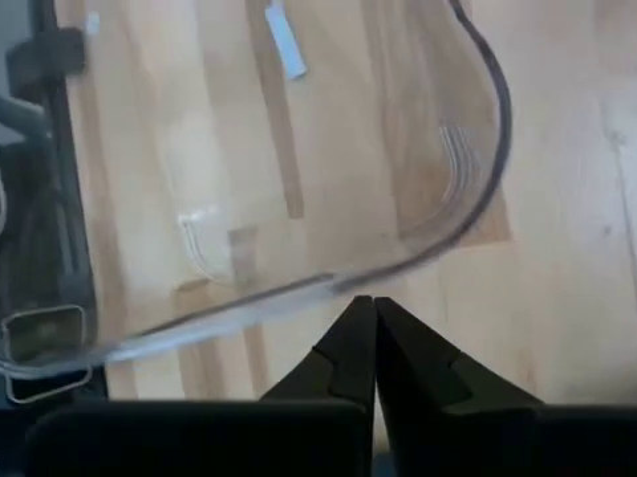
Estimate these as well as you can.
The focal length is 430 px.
(1) I want the one farther from the camera, the spot at pixel (x=571, y=139) or the spot at pixel (x=327, y=176).
Solution: The more distant is the spot at pixel (x=327, y=176).
(2) the depth at the spot at pixel (x=400, y=253)? Give it in millimeters.
Solution: That's 193 mm.
(3) Need depth of the spot at pixel (x=149, y=281) from the camera. Give it in millimeters.
Solution: Roughly 244 mm from the viewpoint.
(4) How distant is the spot at pixel (x=400, y=253) from the spot at pixel (x=327, y=176)? Give it in millimeters.
Solution: Around 50 mm.
